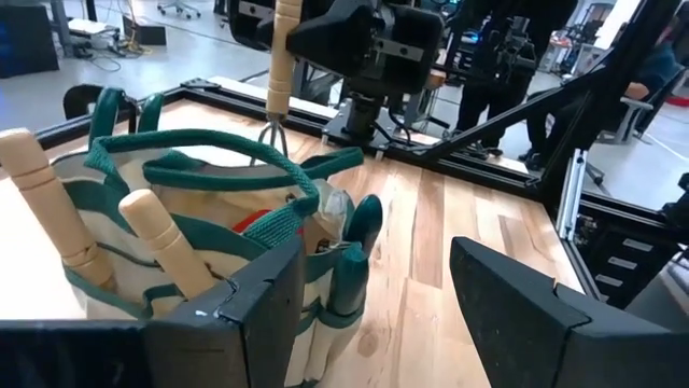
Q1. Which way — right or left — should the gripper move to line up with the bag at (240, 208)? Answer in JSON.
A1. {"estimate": "left"}

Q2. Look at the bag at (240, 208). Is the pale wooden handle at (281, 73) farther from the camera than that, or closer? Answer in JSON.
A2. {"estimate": "farther"}

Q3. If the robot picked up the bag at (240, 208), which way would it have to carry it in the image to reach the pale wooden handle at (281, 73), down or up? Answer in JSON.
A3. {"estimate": "up"}

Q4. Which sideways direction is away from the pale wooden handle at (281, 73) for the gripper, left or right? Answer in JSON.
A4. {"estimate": "right"}

